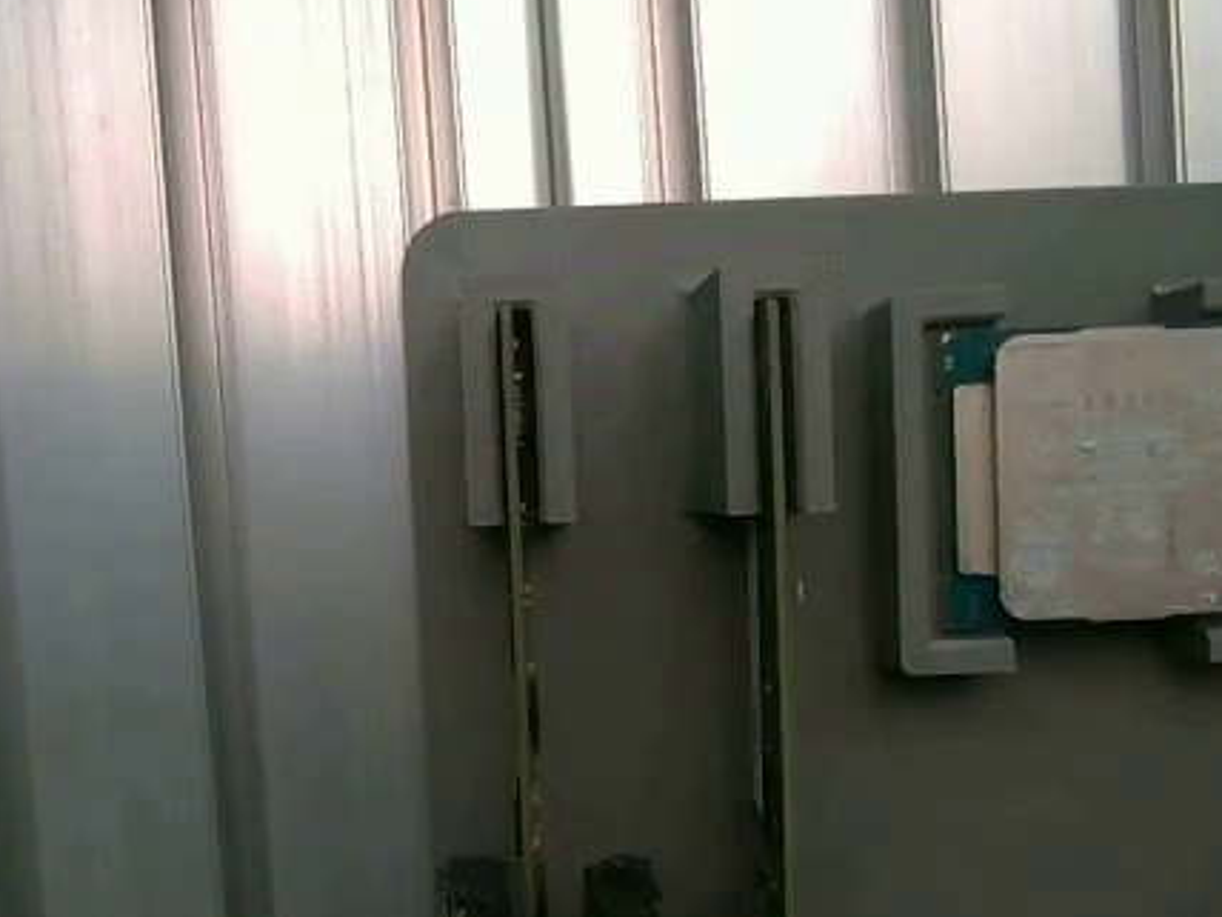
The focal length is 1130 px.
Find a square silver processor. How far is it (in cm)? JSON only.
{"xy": [1132, 478], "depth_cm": 16.5}
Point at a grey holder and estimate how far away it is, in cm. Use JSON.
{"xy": [1052, 844], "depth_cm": 18.2}
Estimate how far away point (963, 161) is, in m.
0.186
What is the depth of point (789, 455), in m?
0.159
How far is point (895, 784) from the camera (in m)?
0.181
